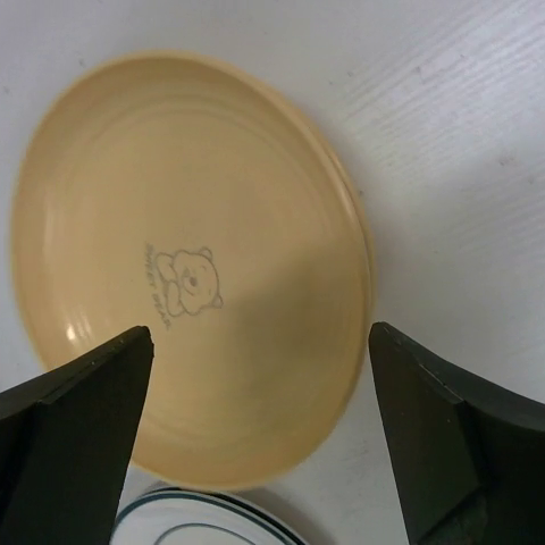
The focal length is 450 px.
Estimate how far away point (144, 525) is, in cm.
31.3
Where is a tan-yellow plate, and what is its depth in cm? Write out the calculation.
Position in the image: (186, 209)
Endpoints: (51, 108), (338, 416)
Size in pixels = √((338 - 51)² + (416 - 108)²) = 421 px
Real size ≈ 19.6 cm
Distance = focal length · real size / size in pixels = 450 · 19.6 / 421 = 21.0 cm
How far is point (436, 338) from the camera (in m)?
0.209
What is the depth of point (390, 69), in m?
0.189
